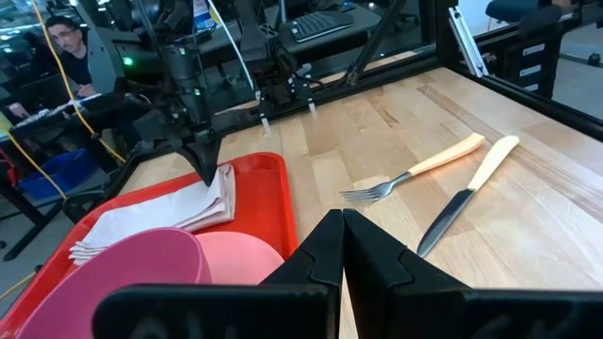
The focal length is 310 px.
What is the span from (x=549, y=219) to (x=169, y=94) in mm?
456

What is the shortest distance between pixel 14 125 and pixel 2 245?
1143 mm

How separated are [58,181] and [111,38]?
114.19 inches

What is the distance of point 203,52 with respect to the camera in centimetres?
90.6

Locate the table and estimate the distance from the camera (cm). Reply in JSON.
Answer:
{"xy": [325, 146], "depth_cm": 51.2}

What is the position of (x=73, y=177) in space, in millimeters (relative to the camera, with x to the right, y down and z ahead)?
(-2047, 44, 2671)

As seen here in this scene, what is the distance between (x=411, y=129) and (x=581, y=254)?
0.909 feet

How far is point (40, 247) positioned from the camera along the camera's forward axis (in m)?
2.170

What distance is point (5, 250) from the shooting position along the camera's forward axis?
2.230m

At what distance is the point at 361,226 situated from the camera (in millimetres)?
90

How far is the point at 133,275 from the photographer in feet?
0.961

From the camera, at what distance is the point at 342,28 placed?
91.8 cm

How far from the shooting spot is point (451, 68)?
0.631 metres

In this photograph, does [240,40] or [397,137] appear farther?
[240,40]

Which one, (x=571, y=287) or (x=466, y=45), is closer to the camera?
(x=571, y=287)

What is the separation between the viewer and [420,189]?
36.4 centimetres

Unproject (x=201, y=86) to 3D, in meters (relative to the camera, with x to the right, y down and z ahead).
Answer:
(-0.153, -0.128, 0.452)

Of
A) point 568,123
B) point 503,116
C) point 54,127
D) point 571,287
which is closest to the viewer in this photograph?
point 571,287

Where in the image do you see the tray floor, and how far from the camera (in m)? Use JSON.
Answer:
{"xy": [252, 196], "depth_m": 0.447}
